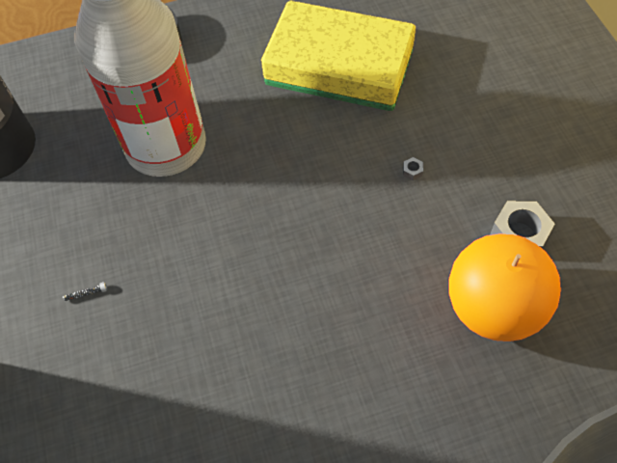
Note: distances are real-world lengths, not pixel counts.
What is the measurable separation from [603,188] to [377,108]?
0.165 m

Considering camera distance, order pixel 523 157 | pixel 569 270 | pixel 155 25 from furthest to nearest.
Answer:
pixel 523 157 → pixel 569 270 → pixel 155 25

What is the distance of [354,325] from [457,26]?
0.866ft

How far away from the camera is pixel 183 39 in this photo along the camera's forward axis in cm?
54.9

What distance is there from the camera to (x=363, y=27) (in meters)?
0.511

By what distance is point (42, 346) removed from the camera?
42.5 centimetres

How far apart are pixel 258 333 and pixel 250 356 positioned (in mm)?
15

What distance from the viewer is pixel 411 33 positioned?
50.6 centimetres

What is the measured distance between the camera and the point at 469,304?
0.384 m

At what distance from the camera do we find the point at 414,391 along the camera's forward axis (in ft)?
1.322

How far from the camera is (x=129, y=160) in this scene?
484 mm

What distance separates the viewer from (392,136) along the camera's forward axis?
494mm

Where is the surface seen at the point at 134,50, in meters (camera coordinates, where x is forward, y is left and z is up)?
(0.387, 0.097, 0.101)

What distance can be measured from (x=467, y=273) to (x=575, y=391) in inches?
3.75

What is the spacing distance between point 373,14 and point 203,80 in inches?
5.75

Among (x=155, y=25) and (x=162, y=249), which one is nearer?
(x=155, y=25)

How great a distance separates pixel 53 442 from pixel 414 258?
0.242 meters

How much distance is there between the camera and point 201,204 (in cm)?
47.1

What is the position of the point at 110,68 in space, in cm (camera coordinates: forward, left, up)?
(39.1, 11.1, 9.2)

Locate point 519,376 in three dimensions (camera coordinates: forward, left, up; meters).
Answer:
(0.405, -0.123, -0.084)

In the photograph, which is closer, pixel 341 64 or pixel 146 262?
pixel 146 262

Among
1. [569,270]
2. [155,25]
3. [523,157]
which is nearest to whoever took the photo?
[155,25]
